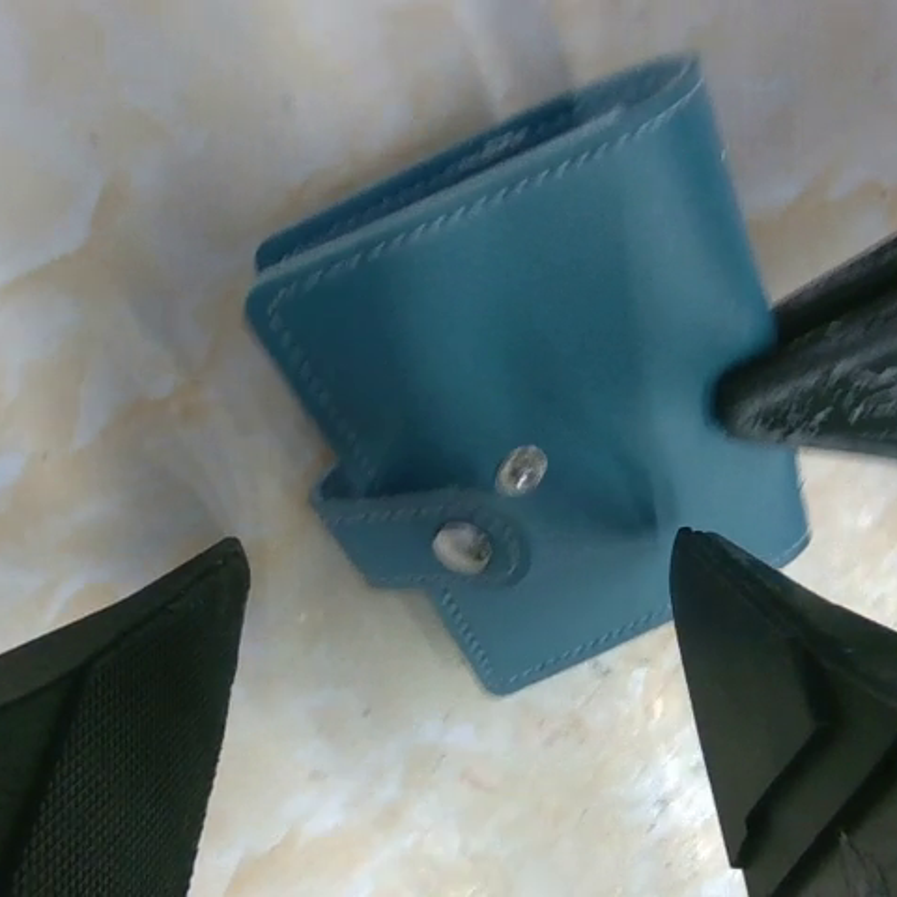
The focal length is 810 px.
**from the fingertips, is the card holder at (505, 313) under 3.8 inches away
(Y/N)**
Y

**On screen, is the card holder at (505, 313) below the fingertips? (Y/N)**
N

